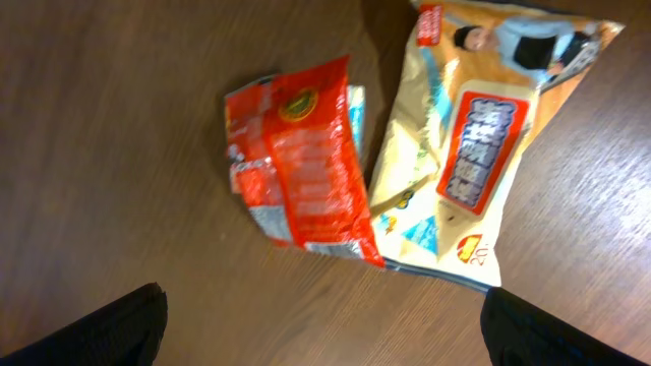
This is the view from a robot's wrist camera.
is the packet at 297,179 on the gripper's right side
No
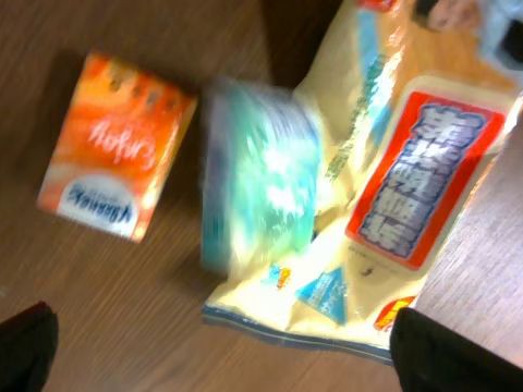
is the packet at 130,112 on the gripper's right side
No
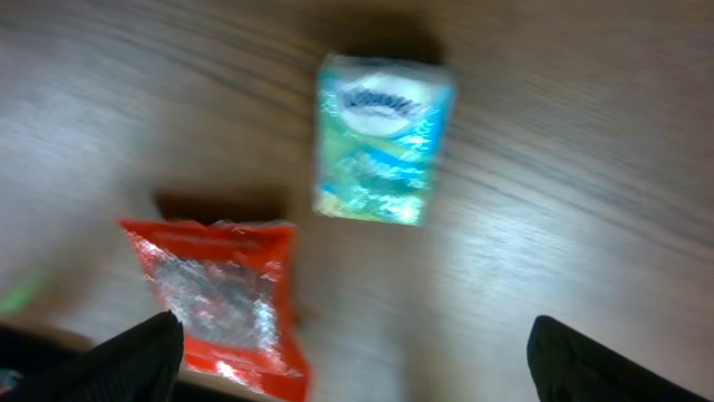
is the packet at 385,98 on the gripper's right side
Yes
